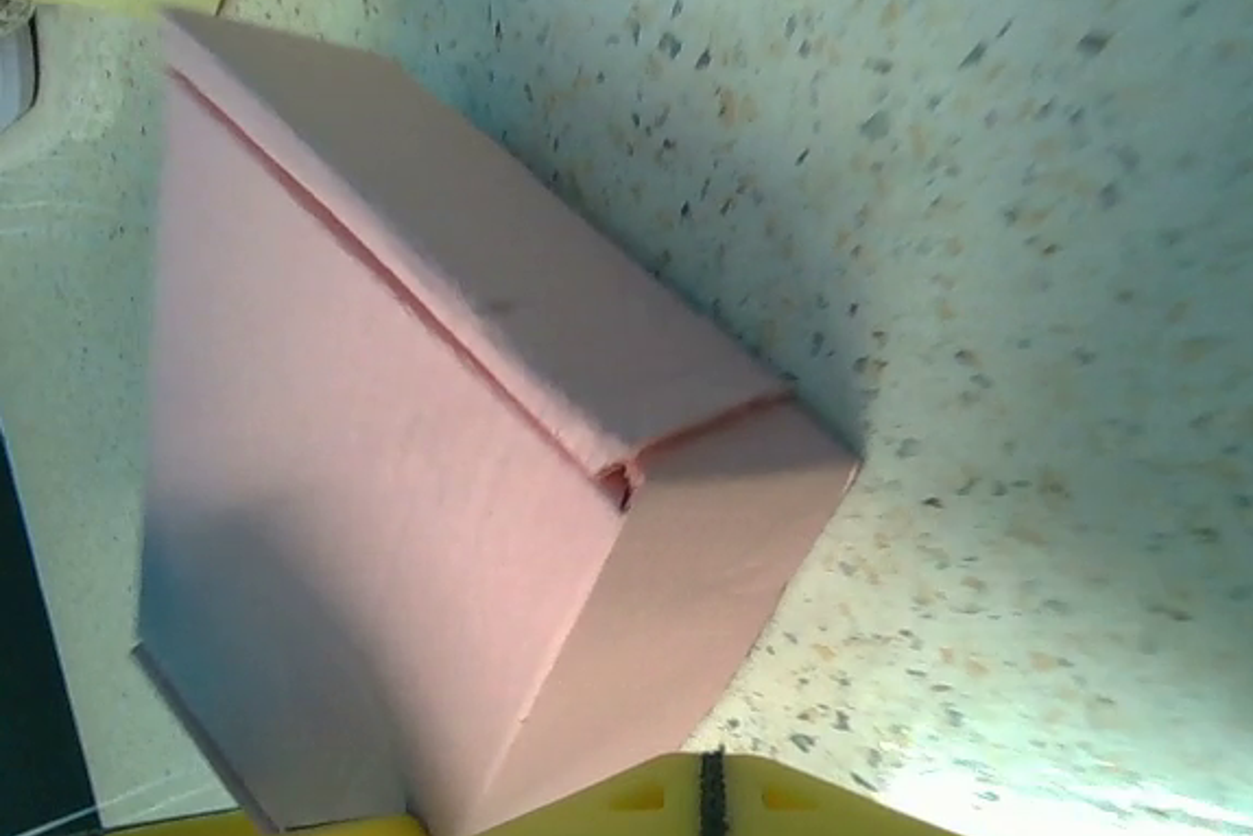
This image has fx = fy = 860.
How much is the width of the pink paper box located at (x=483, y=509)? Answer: About 0.122 meters.
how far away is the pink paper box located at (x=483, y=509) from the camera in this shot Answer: About 0.110 meters.
